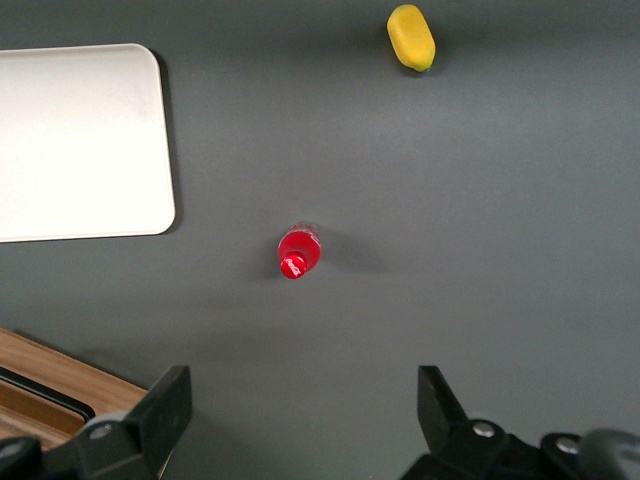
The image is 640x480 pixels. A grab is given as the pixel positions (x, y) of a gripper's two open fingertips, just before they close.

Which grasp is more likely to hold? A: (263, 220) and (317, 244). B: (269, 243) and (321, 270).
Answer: B

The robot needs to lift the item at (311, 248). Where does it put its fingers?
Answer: [[271, 248], [319, 262]]

